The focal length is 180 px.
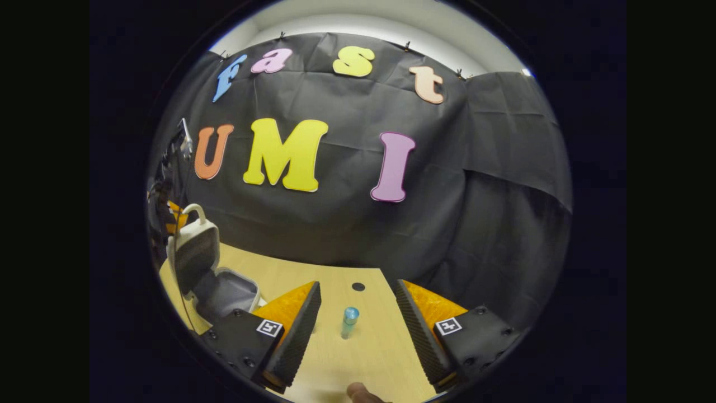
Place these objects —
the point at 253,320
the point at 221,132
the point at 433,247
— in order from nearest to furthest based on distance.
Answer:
the point at 253,320 → the point at 221,132 → the point at 433,247

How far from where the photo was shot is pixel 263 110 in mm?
584

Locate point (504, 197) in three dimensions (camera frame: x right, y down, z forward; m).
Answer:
(0.668, -0.107, 0.613)

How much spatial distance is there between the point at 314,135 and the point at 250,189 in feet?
1.150

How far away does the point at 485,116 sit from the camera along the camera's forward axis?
24.67 inches

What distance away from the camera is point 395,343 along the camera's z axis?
436mm

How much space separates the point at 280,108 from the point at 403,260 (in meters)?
0.977

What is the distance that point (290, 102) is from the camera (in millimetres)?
583

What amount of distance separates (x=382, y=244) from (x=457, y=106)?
0.912m

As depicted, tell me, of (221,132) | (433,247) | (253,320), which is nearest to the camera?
(253,320)

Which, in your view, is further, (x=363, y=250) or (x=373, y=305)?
(x=363, y=250)

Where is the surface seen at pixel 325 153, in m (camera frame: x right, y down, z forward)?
(-0.109, -0.280, 0.651)

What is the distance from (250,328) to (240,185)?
0.754m

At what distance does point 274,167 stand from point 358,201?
1.200ft

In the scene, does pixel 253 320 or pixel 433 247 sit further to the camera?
pixel 433 247

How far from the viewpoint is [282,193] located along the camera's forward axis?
26.55 inches

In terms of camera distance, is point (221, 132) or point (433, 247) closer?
point (221, 132)

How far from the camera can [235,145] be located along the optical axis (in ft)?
1.981

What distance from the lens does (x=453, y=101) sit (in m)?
0.661

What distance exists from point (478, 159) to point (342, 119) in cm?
67.7

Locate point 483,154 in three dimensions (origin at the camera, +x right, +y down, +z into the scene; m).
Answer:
(0.631, -0.354, 0.690)

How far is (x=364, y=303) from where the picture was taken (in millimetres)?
622

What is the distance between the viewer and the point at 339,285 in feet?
2.324
